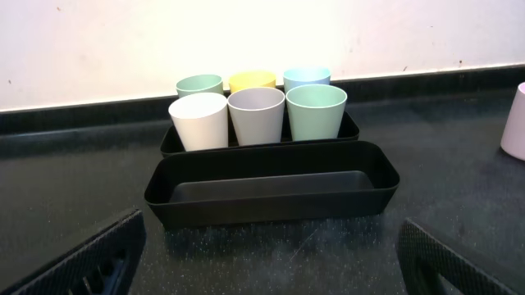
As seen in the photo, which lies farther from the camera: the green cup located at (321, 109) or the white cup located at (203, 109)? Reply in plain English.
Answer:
I think the white cup.
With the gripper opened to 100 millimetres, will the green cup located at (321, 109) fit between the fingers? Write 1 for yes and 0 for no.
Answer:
1
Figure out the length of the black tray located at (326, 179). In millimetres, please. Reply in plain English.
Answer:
Probably 263 millimetres.
